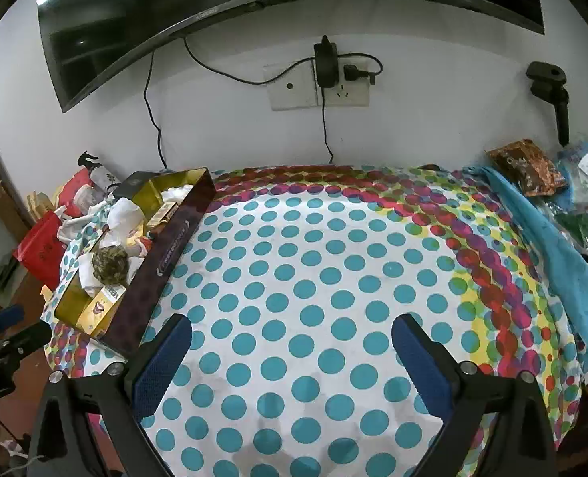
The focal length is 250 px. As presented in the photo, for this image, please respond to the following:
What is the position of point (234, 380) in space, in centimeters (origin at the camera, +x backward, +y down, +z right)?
(-20.1, 13.5, -5.7)

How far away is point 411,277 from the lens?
25.3 cm

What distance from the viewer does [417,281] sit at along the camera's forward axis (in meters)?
0.247

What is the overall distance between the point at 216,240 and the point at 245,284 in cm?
10.2

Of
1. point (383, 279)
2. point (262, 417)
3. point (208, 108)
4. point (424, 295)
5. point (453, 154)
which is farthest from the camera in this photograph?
point (208, 108)

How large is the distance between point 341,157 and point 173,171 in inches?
16.18

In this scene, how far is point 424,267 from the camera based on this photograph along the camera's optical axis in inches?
10.17

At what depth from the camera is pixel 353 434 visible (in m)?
0.150

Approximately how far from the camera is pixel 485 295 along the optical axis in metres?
0.212

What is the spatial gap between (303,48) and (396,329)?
411 millimetres

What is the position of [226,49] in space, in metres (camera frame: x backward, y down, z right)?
(-0.329, -0.338, -0.117)

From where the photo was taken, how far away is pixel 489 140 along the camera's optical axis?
32.7cm

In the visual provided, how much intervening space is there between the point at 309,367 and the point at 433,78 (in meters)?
0.447

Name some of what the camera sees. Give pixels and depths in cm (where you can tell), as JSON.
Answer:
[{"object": "wall socket", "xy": [311, 86], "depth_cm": 35.7}, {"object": "blue cloth", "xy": [548, 246]}]

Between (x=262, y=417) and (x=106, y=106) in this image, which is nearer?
(x=262, y=417)

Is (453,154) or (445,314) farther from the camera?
(453,154)

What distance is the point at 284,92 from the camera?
37.4 cm

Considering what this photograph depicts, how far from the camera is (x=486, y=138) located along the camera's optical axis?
12.84 inches
